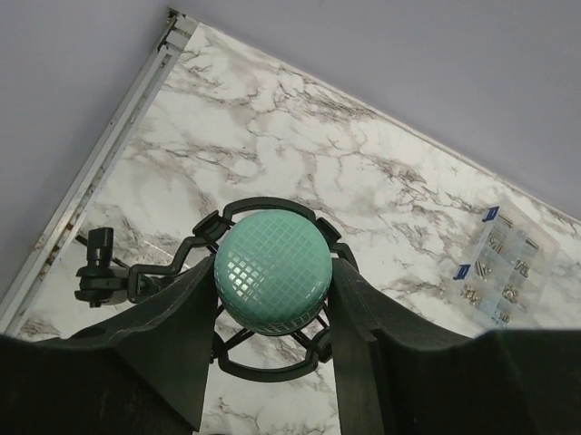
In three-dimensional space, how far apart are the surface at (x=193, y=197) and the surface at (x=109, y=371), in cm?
It comes to 44.9 centimeters.
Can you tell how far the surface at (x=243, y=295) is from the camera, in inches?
I'd estimate 4.5 inches.
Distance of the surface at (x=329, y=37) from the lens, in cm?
The surface at (x=329, y=37) sits about 50.1 centimeters away.
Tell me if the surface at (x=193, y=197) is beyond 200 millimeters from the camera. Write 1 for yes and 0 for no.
1
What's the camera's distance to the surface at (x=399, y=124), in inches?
It's 23.8 inches away.
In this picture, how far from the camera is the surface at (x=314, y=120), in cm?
It's about 56.1 centimeters away.
